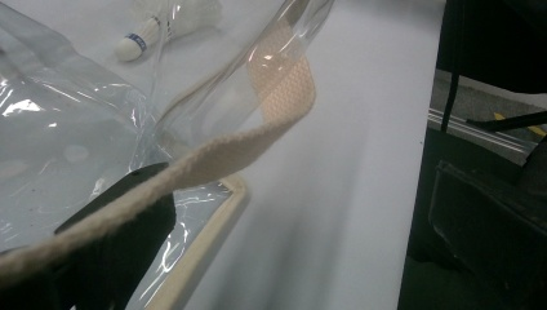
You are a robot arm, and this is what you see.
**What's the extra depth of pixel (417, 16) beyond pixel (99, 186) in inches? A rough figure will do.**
8 inches.

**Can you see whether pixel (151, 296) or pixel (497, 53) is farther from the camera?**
Pixel (497, 53).

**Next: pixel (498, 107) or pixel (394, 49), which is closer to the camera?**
Pixel (394, 49).

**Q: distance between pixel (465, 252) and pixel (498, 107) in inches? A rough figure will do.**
64 inches.

